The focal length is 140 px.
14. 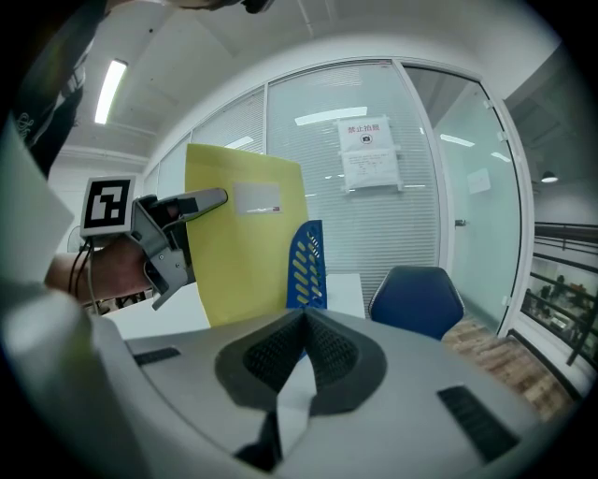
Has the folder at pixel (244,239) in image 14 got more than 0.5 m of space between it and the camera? no
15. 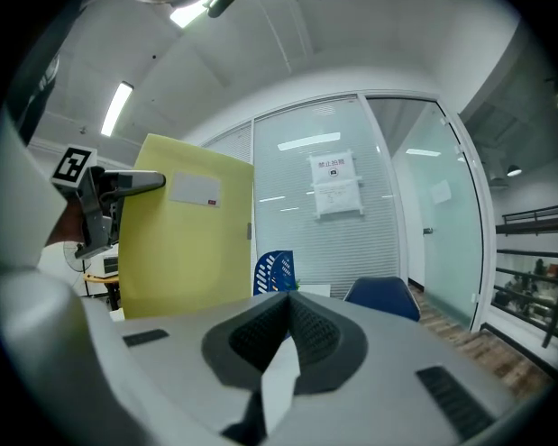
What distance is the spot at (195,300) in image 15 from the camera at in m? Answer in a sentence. It's about 0.194 m away.
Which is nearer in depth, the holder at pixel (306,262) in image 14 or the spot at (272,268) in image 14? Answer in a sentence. The spot at (272,268) in image 14 is nearer the lens.
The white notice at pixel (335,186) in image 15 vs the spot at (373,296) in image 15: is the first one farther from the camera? yes
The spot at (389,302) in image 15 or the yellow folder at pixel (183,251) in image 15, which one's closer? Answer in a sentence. That's the yellow folder at pixel (183,251) in image 15.
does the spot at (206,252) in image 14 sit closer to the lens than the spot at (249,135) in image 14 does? yes
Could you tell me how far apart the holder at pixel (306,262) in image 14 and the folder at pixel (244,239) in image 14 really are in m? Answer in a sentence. I'd say 0.137 m.
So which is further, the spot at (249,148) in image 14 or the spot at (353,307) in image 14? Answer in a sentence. The spot at (249,148) in image 14 lies farther out.
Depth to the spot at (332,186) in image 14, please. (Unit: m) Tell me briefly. 0.821 m.
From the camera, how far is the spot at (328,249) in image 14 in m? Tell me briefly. About 0.866 m from the camera.
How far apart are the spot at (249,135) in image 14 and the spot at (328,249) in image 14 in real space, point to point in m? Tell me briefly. Close to 1.113 m.
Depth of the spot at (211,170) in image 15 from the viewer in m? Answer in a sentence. I'd estimate 0.237 m.
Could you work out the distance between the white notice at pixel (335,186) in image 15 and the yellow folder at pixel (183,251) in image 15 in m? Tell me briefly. Somewhere around 0.970 m.
